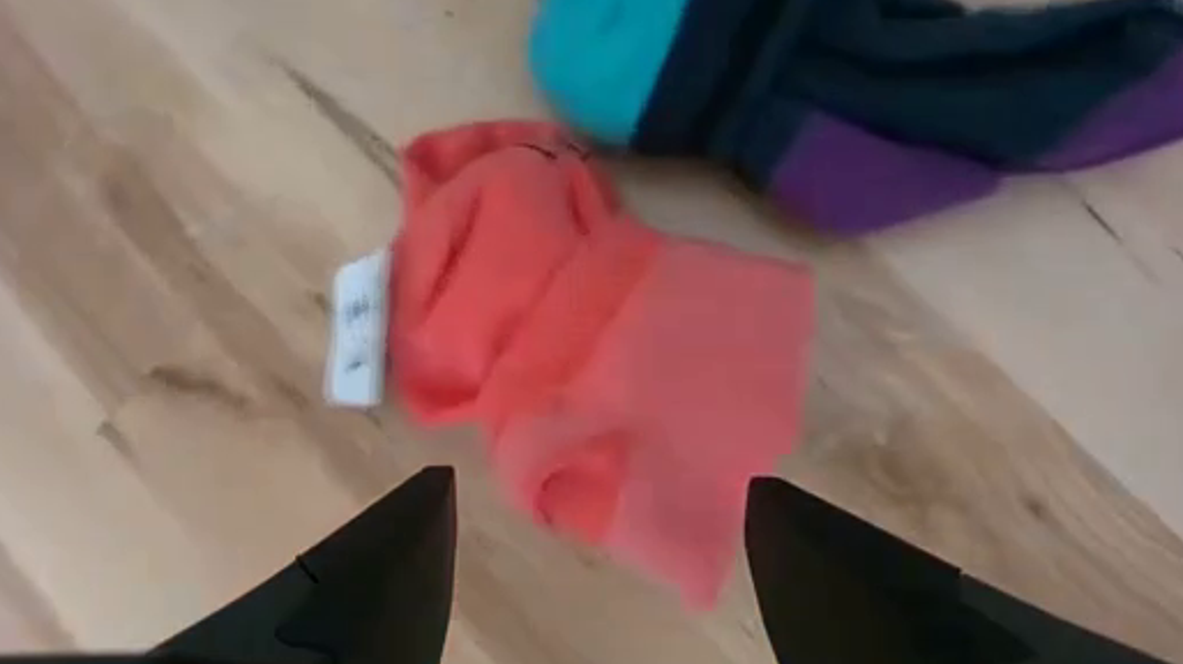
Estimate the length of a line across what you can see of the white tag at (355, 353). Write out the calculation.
True size ≈ 3.6 cm
Opposite edges: (353, 407), (361, 257)
Apparent size = √((361 - 353)² + (407 - 257)²) = 150 px
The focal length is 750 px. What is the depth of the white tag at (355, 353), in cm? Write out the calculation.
Depth = focal length · true size / apparent size = 750 · 3.6 / 150 = 18.0 cm
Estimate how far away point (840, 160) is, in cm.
14.8
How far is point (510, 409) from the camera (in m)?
0.145
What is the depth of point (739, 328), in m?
0.143
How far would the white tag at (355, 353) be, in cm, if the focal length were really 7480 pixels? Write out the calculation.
Depth = focal length · true size / apparent size = 7480 · 3.6 / 150 = 179.5 cm
